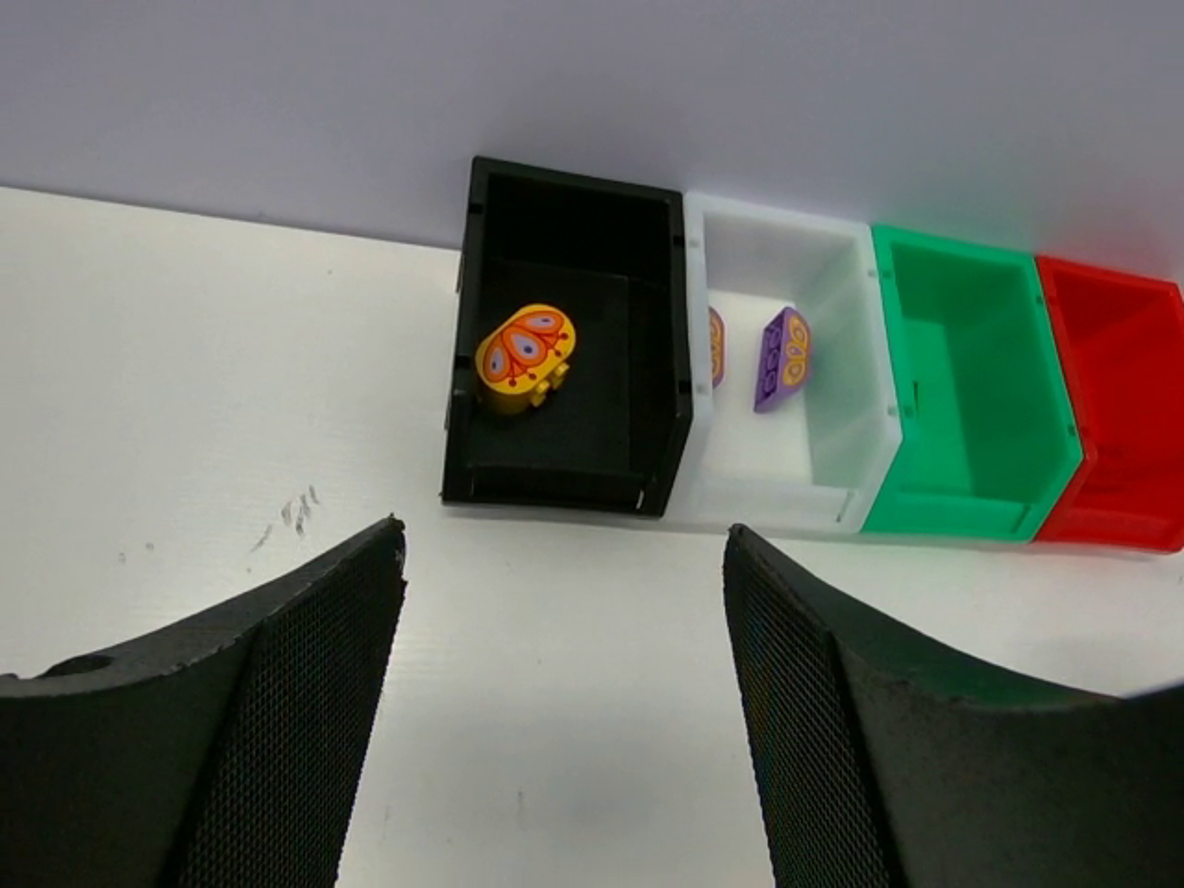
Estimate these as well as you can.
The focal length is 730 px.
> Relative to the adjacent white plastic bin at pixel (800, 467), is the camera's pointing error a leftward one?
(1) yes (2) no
(1)
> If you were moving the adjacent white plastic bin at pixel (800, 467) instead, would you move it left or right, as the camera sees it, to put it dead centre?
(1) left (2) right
(1)
